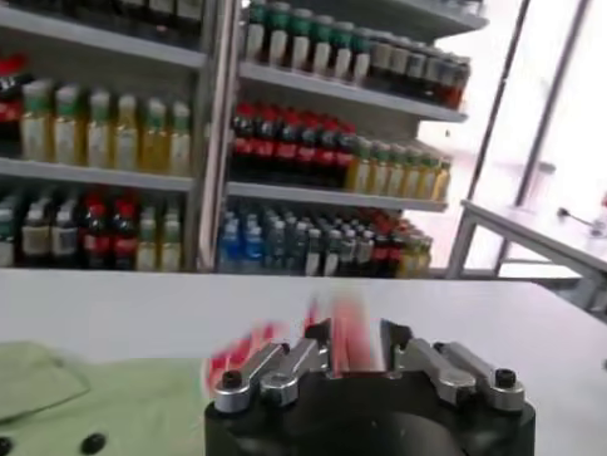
[request] Which has the larger depth value, the spot at (463, 107) or the spot at (365, 292)?
[reply] The spot at (463, 107)
[request] Is the spot at (322, 217) further back in the scene than the spot at (167, 202)? Write 1 for yes and 0 for no.
[reply] 1
[request] depth of the spot at (118, 97)
No need to be exact.
[reply] 4 ft
[request] Distance from the spot at (463, 107) to the spot at (167, 202)? No need to be exact.
[reply] 4 ft
[request] Tell me which of the spot at (346, 245) and the spot at (124, 130) is more distant from the lens.
[reply] The spot at (346, 245)
[request] How long would a straight line from the spot at (118, 97) to the spot at (346, 245) be? No need to be exact.
[reply] 3 ft
